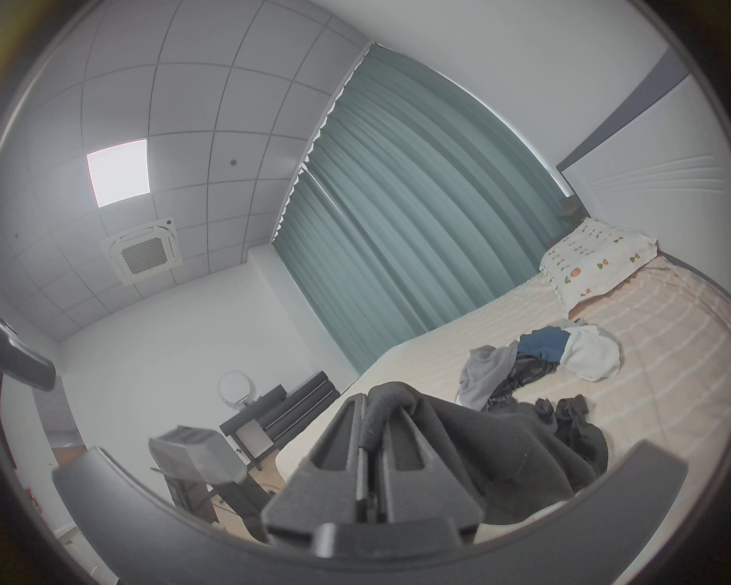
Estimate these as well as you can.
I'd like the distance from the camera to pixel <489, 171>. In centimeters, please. 119.1 centimeters
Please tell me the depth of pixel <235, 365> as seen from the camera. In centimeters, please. 251.4 centimeters
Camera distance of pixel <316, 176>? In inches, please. 86.9 inches
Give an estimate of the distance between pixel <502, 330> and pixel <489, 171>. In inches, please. 46.9 inches
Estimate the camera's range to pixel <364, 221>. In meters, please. 2.039 meters
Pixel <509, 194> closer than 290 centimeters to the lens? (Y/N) Y
